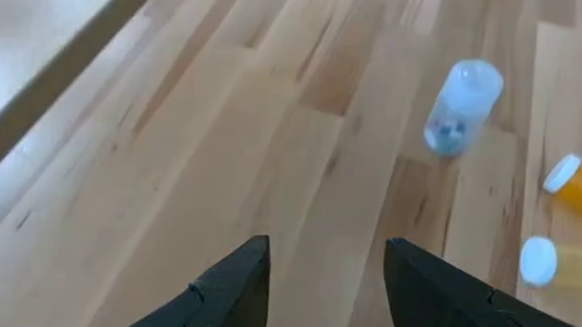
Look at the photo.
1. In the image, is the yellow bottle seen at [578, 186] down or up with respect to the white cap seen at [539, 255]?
up
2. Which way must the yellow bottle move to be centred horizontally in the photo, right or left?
left
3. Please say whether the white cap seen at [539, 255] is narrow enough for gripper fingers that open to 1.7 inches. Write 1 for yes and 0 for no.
1
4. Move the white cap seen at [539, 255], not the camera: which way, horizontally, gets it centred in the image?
left
